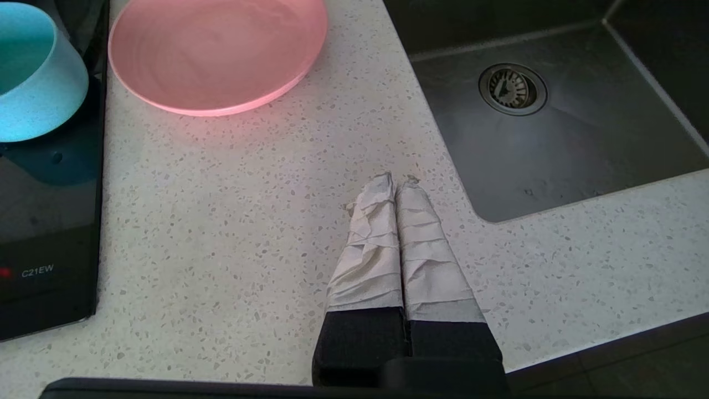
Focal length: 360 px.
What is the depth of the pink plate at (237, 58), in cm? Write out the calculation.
Real size ≈ 18.7 cm
Edge pixels: (109, 58), (316, 58)
Size in pixels = 316 − 109 = 207 px
Distance from the camera = focal length × real size / size in pixels = 360 × 18.7 / 207 = 32.5 cm
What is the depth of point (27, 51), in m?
0.343
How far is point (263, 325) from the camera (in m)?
0.247
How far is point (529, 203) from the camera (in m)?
0.526
